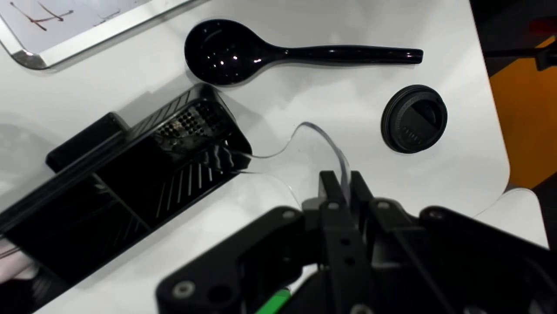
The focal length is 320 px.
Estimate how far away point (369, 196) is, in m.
0.140
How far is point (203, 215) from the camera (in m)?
0.354
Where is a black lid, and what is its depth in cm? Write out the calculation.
Pixel: (414, 120)
Edge pixels: (382, 135), (443, 103)
Apparent size = sqrt((443 - 382)^2 + (135 - 103)^2) = 69 px
Real size: about 7.5 cm
Depth = focal length * real size / apparent size = 320 * 7.5 / 69 = 34.8 cm
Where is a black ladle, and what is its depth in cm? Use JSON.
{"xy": [226, 54], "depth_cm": 29.0}
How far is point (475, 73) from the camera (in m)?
0.374
